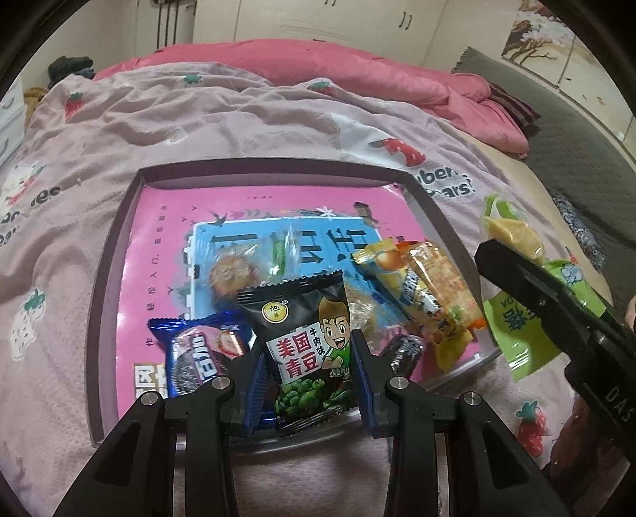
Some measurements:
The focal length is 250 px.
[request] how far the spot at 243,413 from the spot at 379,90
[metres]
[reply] 0.769
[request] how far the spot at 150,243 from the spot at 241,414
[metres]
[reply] 0.161
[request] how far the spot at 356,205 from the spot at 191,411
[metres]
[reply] 0.233
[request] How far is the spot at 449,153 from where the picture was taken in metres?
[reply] 0.403
